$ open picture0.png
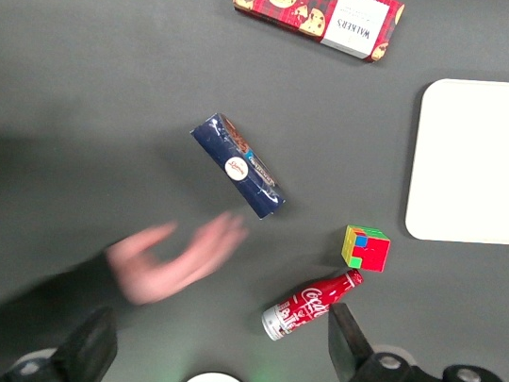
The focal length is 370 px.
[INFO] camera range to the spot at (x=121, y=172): 22.5 inches
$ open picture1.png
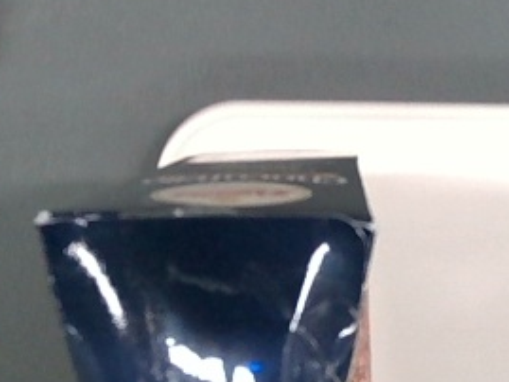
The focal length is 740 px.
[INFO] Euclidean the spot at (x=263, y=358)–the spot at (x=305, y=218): 0.6 inches
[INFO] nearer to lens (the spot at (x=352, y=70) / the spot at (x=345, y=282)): The spot at (x=345, y=282)
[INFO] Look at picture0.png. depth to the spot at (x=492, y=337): 25.9 inches
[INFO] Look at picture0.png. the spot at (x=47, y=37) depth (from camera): 20.5 inches
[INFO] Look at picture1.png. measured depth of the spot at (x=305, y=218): 3.2 inches
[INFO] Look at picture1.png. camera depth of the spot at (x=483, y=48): 10.4 inches
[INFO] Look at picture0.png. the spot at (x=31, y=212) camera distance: 22.7 inches
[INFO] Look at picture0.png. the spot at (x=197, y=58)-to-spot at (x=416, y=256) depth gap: 3.4 inches
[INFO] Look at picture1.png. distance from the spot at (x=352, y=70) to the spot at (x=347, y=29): 0.6 inches
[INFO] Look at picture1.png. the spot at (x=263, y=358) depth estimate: 3.1 inches
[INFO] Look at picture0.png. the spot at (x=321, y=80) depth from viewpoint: 21.6 inches
